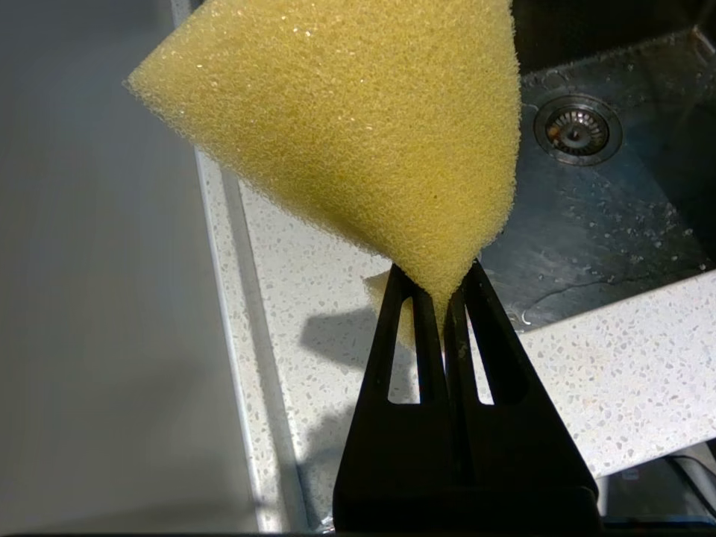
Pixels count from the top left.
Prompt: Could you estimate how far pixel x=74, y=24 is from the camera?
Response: The distance from the camera to pixel x=74, y=24 is 373 millimeters.

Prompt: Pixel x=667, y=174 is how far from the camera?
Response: Seen from the camera, pixel x=667, y=174 lies at a depth of 599 millimeters.

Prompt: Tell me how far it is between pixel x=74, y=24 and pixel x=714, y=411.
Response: The real-world distance between pixel x=74, y=24 and pixel x=714, y=411 is approximately 514 millimeters.

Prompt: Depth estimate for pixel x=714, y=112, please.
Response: Pixel x=714, y=112 sits 613 millimeters from the camera.

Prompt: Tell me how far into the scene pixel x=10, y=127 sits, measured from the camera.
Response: The z-distance from the camera to pixel x=10, y=127 is 271 millimeters.

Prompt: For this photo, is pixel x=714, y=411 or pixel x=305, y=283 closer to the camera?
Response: The nearer to the camera, of pixel x=714, y=411 and pixel x=305, y=283, is pixel x=714, y=411.

